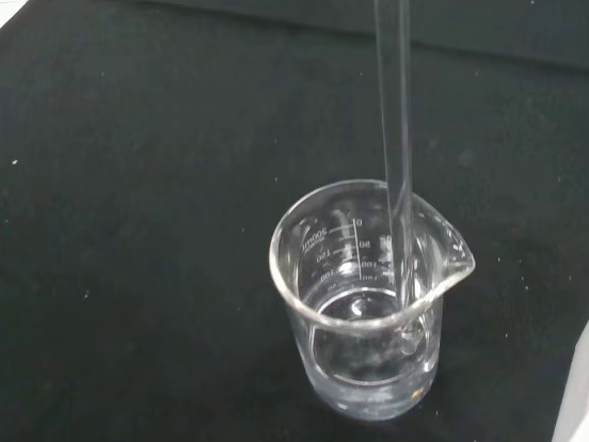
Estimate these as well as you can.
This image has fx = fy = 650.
### Would you say the spot at pixel x=360, y=232 lies more than 0.4 m from where the camera is?
[1] Yes [2] No
2

### What's the depth to the spot at pixel x=430, y=379?
[1] 0.677 m [2] 0.305 m [3] 1.009 m [4] 0.454 m
2

### I'd like the distance from the camera to the spot at pixel x=348, y=50.
[1] 0.463 m [2] 0.237 m
1

